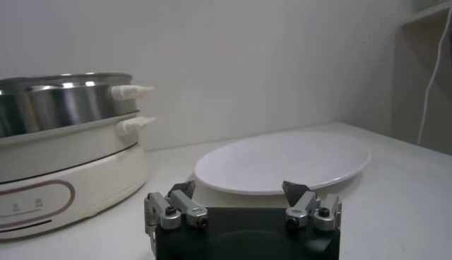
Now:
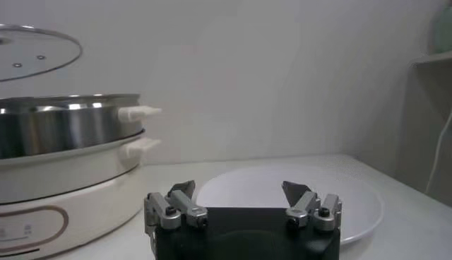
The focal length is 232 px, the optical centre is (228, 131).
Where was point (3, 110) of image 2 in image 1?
[0, 91]
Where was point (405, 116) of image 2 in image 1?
[394, 79]
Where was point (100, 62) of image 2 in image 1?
[90, 54]
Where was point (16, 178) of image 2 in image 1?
[21, 155]
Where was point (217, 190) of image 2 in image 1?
[215, 160]
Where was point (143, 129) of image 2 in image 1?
[138, 109]
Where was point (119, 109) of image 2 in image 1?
[112, 87]
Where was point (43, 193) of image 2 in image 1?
[48, 169]
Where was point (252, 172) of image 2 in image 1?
[248, 142]
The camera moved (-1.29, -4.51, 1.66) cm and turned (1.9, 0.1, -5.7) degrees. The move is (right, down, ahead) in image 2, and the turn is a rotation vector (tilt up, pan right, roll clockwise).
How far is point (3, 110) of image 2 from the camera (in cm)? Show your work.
Match in image 1: (0, 91)
Lens distortion: small
Without the rotation = (0, 91) rotated by (-1.9, -0.1, 5.7) degrees = (5, 77)
Shift in y = 77 - 110 = -33 px
Pixels from centre = 77 - 131 = -54 px
Depth = (focal length · move down - pixels from centre · move ahead) / shift = (232 · (-4.51) - (-54) · 1.66) / (-33) = (-1046.32 - (-89.64)) / (-33) = -956.68 / (-33) = 29.0 cm
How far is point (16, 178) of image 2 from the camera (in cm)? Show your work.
Match in image 1: (21, 155)
Lens distortion: small
Without the rotation = (21, 155) rotated by (-1.9, -0.1, 5.7) degrees = (18, 142)
Shift in y = 142 - 178 = -36 px
Pixels from centre = 142 - 131 = 11 px
Depth = (focal length · move down - pixels from centre · move ahead) / shift = (232 · (-4.51) - 11 · 1.66) / (-36) = (-1046.32 - 18.26) / (-36) = -1064.58 / (-36) = 29.6 cm
